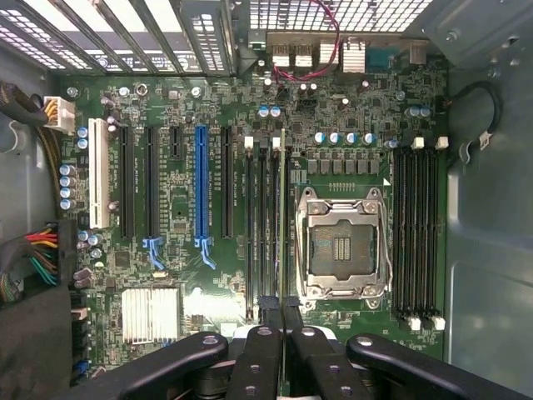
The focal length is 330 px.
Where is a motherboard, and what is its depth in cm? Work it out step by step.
Position in the image: (225, 193)
Edges: (77, 220), (445, 208)
Size in the image = √((445 − 77)² + (220 − 208)²) = 368 px
Actual size ≈ 31.0 cm
Distance = focal length × actual size ÷ size in the image = 330 × 31.0 ÷ 368 = 27.8 cm
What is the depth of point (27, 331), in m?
0.203
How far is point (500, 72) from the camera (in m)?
0.219
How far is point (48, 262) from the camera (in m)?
0.244
